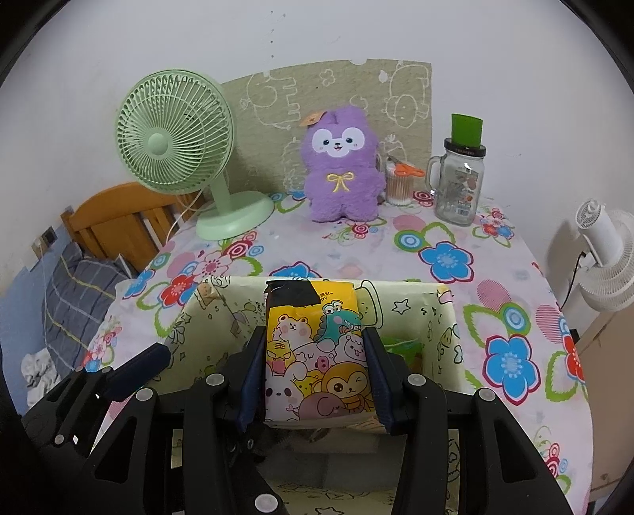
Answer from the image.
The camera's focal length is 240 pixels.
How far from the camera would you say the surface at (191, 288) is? The camera is 33.8 cm from the surface at (191, 288).
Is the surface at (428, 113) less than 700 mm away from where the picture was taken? Yes
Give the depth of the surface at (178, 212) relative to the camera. Roughly 62.7 cm.
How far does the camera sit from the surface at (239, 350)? It's about 22.6 cm away.
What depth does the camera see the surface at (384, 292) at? About 16.3 cm.
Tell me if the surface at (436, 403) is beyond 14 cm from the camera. No
